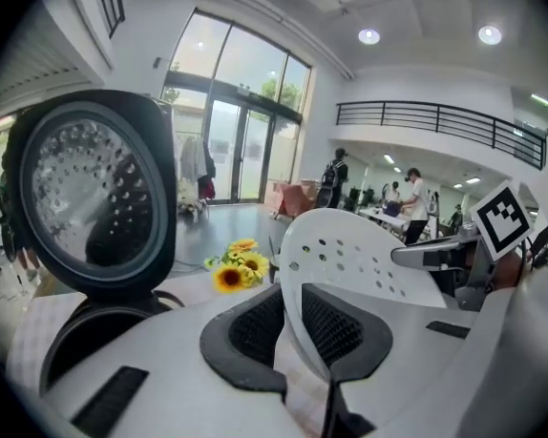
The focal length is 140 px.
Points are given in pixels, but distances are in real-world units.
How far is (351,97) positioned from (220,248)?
5521 mm

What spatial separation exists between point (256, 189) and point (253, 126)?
156.0 cm

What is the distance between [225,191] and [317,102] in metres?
3.598

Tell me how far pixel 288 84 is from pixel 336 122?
2.047 m

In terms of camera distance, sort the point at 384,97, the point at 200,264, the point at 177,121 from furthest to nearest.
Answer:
the point at 384,97 > the point at 177,121 > the point at 200,264

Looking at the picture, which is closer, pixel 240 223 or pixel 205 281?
pixel 205 281

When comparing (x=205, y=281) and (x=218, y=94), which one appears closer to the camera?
(x=205, y=281)

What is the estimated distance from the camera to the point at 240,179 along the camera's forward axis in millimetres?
3409

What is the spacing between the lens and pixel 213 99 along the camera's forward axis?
2.333 meters

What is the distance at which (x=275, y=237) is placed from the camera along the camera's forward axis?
7.729 ft

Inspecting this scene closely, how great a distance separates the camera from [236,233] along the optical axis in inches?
90.51

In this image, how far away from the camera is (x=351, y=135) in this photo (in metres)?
3.653

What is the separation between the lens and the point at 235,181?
10.991 ft

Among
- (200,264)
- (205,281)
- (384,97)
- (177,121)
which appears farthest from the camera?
(384,97)

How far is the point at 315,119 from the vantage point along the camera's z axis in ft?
11.813

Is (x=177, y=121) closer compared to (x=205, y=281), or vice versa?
(x=205, y=281)

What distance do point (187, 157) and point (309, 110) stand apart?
3.362 meters

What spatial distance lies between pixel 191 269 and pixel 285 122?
3.936 metres

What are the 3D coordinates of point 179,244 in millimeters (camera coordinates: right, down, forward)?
(-1262, 348, 1791)

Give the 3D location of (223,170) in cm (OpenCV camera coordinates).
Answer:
(-113.2, -107.7, 309.9)

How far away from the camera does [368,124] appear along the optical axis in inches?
125.50

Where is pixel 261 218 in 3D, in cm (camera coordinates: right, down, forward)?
(-26.6, -1.9, 299.2)

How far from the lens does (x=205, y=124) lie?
97.84 inches
